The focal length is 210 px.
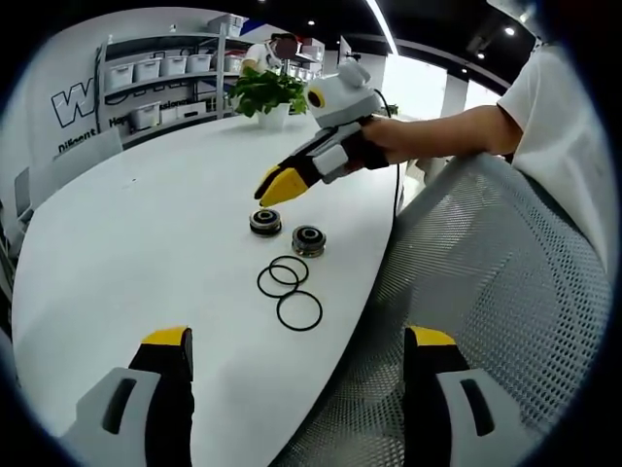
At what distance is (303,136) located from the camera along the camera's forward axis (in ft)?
2.449

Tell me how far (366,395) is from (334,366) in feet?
0.129

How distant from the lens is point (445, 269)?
0.180m

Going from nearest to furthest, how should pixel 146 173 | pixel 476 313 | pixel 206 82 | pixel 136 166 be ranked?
pixel 476 313, pixel 146 173, pixel 136 166, pixel 206 82

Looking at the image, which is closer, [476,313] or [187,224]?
[476,313]

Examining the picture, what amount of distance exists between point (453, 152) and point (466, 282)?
0.199m

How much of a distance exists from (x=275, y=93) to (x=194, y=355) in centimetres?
89.4

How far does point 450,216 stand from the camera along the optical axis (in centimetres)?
22.4

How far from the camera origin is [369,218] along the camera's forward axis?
1.078 ft

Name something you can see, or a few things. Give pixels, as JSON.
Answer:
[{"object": "rings", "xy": [288, 290]}]

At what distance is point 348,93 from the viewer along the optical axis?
0.179 m

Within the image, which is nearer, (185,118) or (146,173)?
(146,173)

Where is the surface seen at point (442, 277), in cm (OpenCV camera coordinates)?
(14.0, 4.1, 17.7)

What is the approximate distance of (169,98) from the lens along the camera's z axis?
174.6 centimetres

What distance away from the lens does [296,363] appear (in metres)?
0.150

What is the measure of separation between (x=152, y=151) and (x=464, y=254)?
3.133 ft

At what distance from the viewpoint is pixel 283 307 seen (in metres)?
0.191

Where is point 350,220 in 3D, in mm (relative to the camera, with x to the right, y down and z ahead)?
(68, -28, 317)
